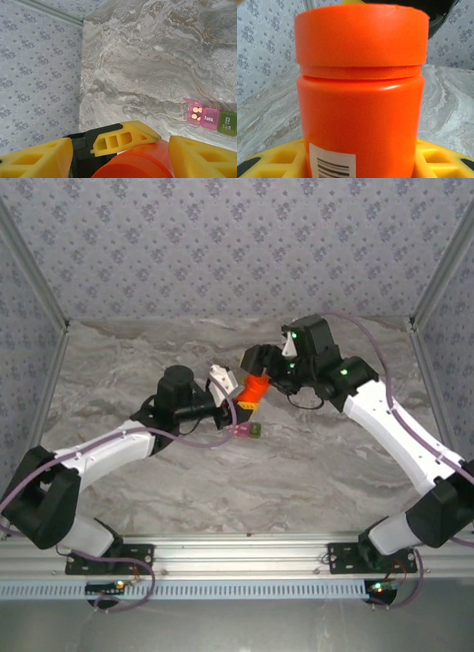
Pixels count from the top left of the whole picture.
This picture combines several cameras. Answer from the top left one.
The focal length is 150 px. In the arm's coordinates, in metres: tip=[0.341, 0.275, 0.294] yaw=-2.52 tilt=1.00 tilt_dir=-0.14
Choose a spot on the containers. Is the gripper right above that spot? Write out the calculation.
Containers: at (211, 118)
Going straight down, the gripper lands at: (225, 123)
Offset right in the picture: about -0.021 m
Offset up in the picture: about 0.008 m
Picture right, in the arm's axes = (cos(yaw), sin(yaw)) = (cos(-2.52), sin(-2.52)) = (-0.813, -0.582)
Picture up, in the arm's axes = (-sin(yaw), cos(yaw)) = (0.582, -0.813)
Move = offset right * picture right + offset up * picture up = -0.021 * (-0.813, -0.582) + 0.008 * (0.582, -0.813) = (0.022, 0.006) m
Goal = tip + move = (0.341, 0.275) + (0.022, 0.006) = (0.363, 0.281) m
Length of the move = sqrt(0.022^2 + 0.006^2) = 0.023 m
Lined up (within 0.02 m)? 0.023 >= 0.02, so no
